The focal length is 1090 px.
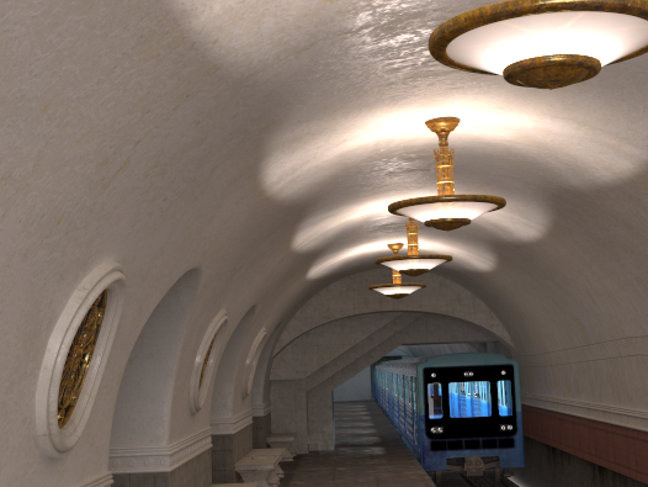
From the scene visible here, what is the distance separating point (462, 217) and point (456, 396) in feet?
47.0

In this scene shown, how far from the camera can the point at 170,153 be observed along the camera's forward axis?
6385 mm

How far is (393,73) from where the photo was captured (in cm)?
758

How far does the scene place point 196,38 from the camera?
16.8 feet

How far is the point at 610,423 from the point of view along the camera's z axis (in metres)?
15.7

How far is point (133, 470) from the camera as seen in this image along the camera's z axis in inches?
430

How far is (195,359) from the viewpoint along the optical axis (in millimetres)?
12070

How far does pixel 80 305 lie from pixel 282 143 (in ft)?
8.35

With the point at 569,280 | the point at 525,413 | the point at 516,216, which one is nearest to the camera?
the point at 516,216

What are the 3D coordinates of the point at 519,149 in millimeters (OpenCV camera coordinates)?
(1852, -888, 10313)

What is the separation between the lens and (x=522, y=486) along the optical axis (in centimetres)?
2498

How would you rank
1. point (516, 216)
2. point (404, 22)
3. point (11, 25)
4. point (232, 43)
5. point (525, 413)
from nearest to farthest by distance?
point (11, 25) → point (232, 43) → point (404, 22) → point (516, 216) → point (525, 413)

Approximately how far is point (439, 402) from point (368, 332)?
2462 millimetres

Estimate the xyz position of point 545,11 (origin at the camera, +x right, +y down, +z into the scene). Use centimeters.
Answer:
(83, -87, 406)

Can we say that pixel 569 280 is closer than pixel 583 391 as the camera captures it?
Yes

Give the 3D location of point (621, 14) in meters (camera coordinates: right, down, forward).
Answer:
(1.14, -0.88, 4.14)

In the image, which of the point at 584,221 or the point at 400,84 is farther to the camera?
the point at 584,221

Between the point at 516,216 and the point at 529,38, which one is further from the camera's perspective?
the point at 516,216

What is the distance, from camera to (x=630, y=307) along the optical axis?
13178mm

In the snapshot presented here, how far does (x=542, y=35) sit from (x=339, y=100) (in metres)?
3.74

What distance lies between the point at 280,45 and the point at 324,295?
1780cm

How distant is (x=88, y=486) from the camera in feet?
24.7

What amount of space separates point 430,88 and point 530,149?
7.57ft
